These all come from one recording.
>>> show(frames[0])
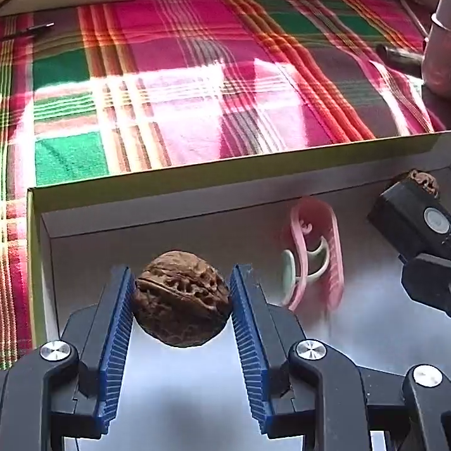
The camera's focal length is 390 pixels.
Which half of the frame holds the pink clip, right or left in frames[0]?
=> right
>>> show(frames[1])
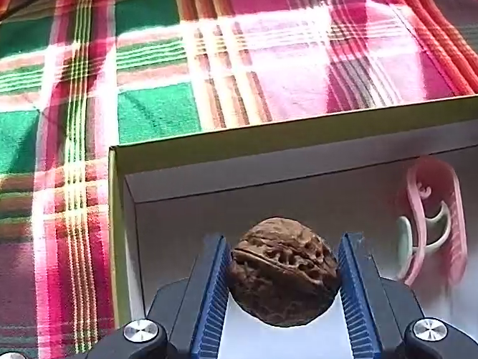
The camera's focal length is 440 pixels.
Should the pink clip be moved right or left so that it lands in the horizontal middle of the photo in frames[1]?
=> left
